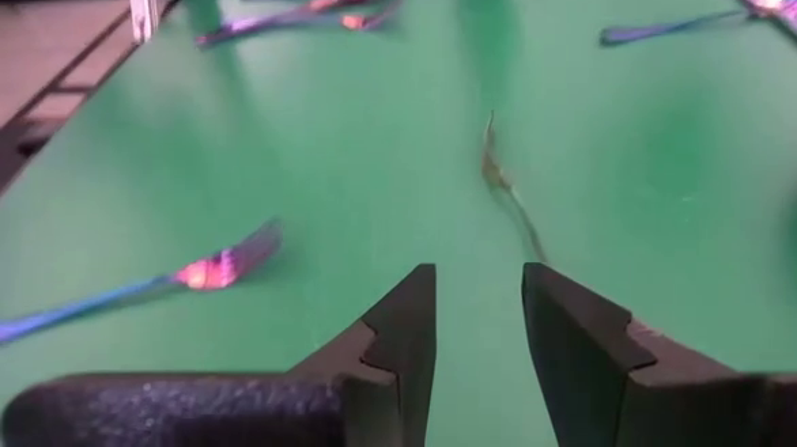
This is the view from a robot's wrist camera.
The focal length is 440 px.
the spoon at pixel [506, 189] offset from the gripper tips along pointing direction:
17.4 centimeters.
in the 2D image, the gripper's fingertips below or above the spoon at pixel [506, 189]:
Below.
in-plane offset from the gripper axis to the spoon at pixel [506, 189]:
3.4 centimeters right, then 3.5 centimeters down.
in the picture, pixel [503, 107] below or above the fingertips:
Above.
